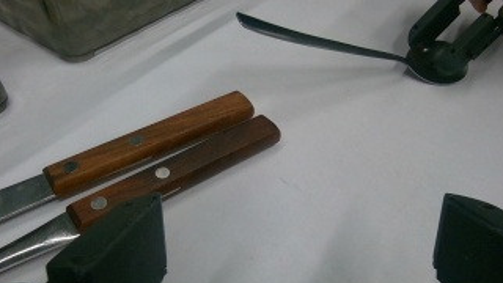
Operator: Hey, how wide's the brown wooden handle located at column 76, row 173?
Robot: 0.014 metres
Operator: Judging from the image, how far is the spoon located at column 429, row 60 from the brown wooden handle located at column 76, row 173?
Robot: 0.223 metres
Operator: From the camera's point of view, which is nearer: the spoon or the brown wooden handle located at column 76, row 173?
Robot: The brown wooden handle
